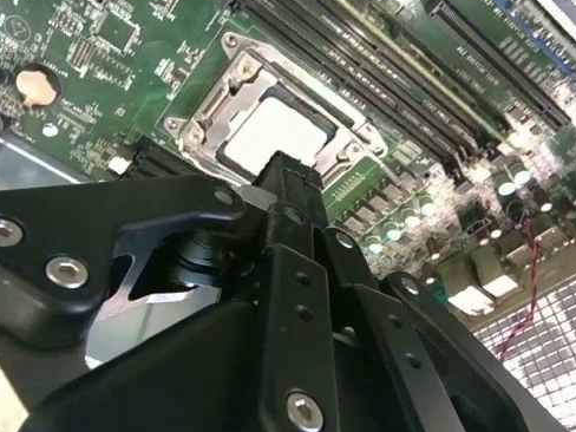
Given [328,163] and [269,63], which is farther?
[328,163]

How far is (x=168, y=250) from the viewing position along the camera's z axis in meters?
0.108

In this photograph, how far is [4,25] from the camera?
21.4cm

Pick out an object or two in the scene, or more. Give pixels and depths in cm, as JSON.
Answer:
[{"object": "cpu", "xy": [277, 131], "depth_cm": 23.8}]

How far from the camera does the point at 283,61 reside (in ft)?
0.722

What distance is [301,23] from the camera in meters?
0.207

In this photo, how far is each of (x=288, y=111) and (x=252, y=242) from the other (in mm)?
128

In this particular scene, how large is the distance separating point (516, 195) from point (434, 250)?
0.054m

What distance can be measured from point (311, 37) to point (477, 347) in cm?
15.4

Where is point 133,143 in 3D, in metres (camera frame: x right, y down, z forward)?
(-0.082, -0.039, 0.243)

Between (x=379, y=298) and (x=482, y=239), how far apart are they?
0.195 m

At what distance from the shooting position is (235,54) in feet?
0.718

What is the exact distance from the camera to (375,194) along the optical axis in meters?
0.268

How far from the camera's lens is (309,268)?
10.1 centimetres

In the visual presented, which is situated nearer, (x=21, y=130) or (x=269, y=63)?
(x=269, y=63)

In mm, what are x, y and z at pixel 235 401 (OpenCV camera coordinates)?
(-8, 28, 70)

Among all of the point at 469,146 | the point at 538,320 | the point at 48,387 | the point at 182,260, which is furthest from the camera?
the point at 538,320

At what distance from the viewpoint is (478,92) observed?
230mm
